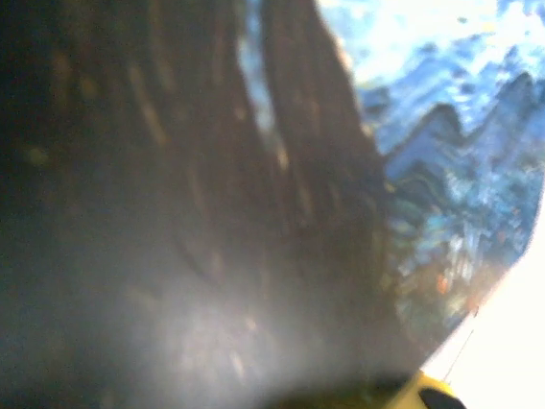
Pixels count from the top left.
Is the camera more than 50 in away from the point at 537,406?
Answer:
nope
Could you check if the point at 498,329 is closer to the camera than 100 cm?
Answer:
yep
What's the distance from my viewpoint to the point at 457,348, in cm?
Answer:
56
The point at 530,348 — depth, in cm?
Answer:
60
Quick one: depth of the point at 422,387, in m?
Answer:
0.06
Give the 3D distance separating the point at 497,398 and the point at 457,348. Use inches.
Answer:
8
